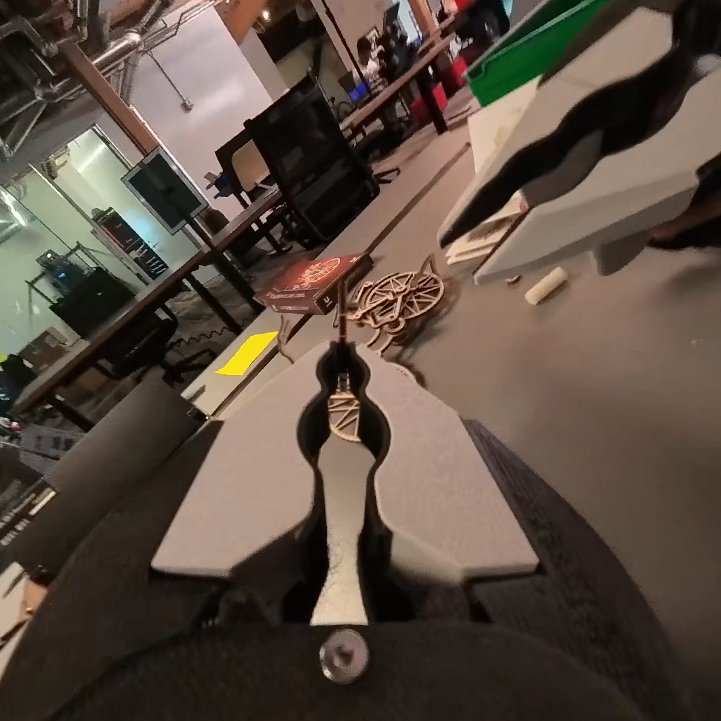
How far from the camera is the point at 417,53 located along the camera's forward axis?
3173mm

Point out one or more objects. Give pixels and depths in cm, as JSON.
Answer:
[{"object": "thin dark rod", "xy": [341, 317], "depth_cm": 14.5}, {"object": "small white cylinder", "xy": [546, 286], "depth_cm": 25.9}, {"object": "yellow note", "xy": [246, 354], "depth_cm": 52.6}, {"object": "dark red box", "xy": [316, 282], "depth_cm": 50.9}, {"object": "green bin", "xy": [524, 57], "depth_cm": 39.3}, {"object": "partly built wooden model", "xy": [398, 297], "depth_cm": 33.0}]

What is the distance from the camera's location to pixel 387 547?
0.225ft

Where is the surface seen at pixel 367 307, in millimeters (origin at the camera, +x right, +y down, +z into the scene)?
(5, -44, 337)

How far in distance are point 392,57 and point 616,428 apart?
3611 mm

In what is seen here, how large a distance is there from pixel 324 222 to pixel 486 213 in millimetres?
2140

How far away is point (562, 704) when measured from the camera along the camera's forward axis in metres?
0.044

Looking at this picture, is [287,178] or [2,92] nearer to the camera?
[287,178]

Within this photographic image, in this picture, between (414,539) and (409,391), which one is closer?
(414,539)

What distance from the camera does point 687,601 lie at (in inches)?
4.67

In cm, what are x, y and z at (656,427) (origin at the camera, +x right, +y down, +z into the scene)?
(11.9, 2.8, 16.3)

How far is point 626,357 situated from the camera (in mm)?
195

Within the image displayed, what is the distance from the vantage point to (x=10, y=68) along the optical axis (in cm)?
409.0

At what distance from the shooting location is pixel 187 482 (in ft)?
0.250

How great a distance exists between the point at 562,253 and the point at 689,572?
4.29 inches

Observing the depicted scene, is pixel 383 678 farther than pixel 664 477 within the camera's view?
No

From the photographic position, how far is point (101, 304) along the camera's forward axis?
277.3cm

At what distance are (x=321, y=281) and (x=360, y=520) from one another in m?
0.342
